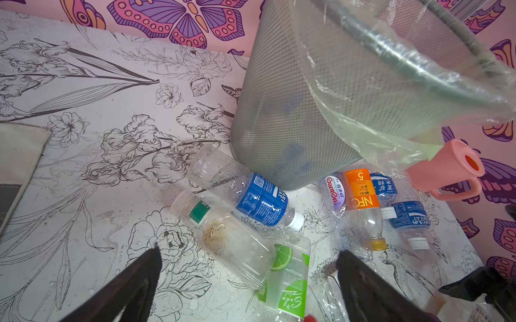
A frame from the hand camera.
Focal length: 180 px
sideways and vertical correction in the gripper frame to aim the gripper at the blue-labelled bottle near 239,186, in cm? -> Move 1.7 cm to the left and 8.6 cm down.
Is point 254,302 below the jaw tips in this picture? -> Yes.
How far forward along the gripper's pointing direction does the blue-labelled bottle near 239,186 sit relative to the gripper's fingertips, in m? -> Roughly 0.186 m ahead of the tips.
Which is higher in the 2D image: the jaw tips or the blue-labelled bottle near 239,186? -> In the 2D image, the blue-labelled bottle near 239,186 appears higher than the jaw tips.
